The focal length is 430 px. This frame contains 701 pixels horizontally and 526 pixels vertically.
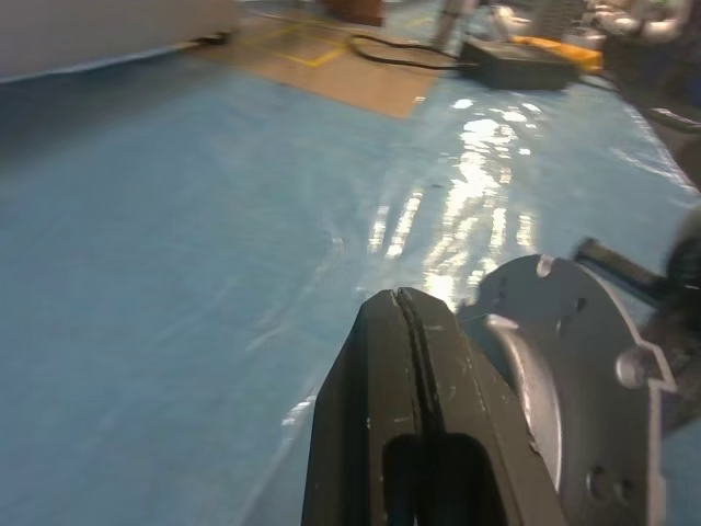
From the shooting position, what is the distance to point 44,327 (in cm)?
20.3

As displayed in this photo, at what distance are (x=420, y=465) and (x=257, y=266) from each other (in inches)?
8.43

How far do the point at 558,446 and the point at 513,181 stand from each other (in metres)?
0.351

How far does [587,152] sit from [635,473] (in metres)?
0.524

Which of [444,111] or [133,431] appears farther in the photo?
[444,111]

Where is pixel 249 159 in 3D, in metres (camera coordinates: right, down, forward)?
(-0.089, -0.091, 0.365)

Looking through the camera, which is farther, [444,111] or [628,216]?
[444,111]

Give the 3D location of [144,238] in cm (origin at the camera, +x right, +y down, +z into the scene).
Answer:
(-13.0, -1.8, 26.4)

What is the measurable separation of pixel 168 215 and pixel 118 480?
17.5cm

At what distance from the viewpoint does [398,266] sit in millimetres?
286

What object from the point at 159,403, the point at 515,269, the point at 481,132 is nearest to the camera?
the point at 515,269

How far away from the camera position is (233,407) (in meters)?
0.190

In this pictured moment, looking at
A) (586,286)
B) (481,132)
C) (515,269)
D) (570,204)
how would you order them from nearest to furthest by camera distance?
(586,286) → (515,269) → (570,204) → (481,132)

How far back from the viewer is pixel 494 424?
0.203 ft

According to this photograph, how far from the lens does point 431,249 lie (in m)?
0.305

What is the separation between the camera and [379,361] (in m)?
0.069

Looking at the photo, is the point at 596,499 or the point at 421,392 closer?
the point at 421,392

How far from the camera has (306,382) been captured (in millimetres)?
205

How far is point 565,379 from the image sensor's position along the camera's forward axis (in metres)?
0.109

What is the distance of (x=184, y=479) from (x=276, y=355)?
6.9 centimetres

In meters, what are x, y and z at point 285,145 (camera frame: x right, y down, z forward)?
(-0.063, -0.112, 0.395)

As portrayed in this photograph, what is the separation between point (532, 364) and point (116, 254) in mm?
231

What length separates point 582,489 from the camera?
0.090 metres
